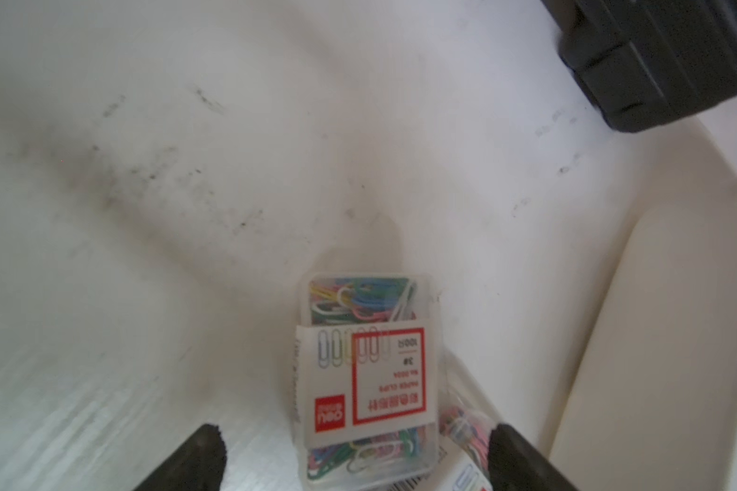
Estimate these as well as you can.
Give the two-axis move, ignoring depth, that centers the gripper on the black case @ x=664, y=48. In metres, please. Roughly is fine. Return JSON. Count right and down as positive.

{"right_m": 0.14, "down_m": -0.11}

